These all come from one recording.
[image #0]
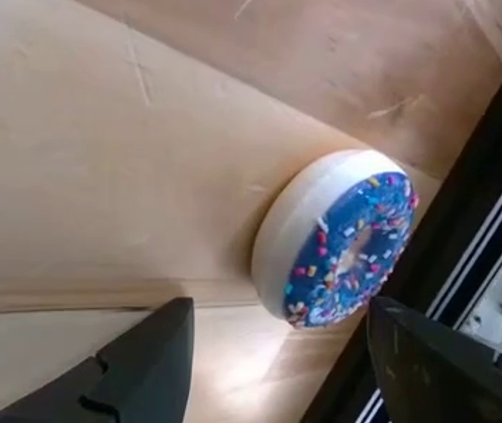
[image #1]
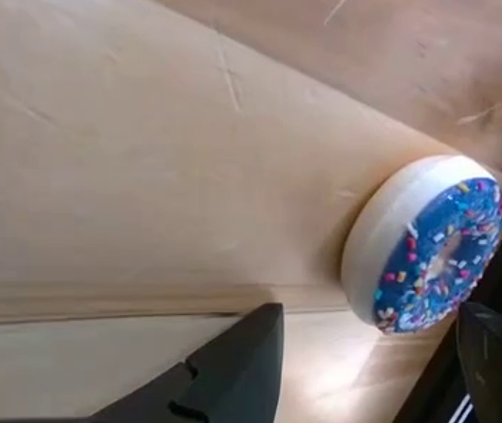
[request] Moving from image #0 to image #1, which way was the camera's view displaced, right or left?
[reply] left
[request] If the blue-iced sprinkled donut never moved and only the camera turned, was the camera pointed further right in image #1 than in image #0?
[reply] no
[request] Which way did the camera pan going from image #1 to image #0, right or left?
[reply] right
